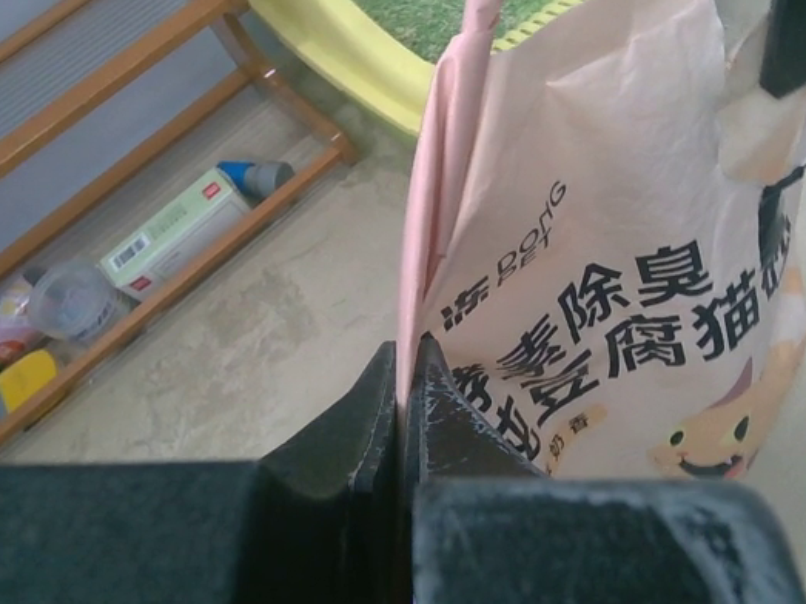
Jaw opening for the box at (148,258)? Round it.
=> 4 centimeters.
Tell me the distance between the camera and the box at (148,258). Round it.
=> 44 centimeters.
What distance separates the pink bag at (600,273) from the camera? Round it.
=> 18 centimeters.
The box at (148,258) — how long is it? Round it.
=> 11 centimeters.
